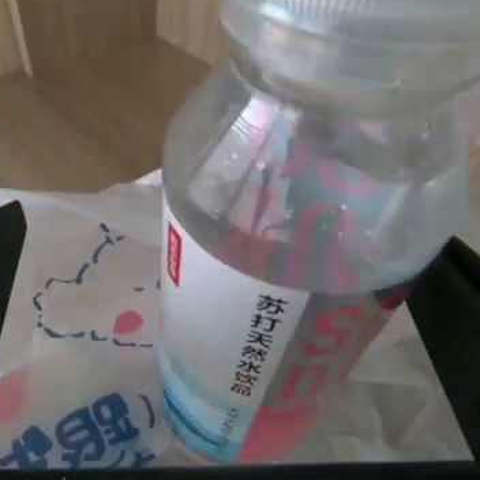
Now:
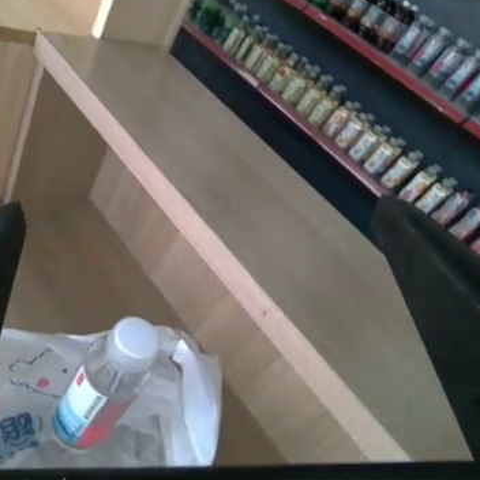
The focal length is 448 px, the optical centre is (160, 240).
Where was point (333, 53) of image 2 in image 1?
out of view
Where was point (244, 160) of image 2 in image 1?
out of view
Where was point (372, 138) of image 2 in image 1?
out of view
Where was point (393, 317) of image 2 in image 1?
out of view
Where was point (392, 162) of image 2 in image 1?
out of view
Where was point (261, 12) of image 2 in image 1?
out of view
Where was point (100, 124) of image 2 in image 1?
out of view
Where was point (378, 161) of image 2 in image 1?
out of view
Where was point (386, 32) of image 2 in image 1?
out of view
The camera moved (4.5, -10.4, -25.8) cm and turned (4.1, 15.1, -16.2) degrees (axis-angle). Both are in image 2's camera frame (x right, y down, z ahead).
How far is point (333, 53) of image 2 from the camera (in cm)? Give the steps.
Match in image 1: out of view, so can't triangulate
Estimated depth ≈ 215.8 cm
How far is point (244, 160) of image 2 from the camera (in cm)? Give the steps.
Match in image 1: out of view, so can't triangulate
Estimated depth ≈ 40.2 cm
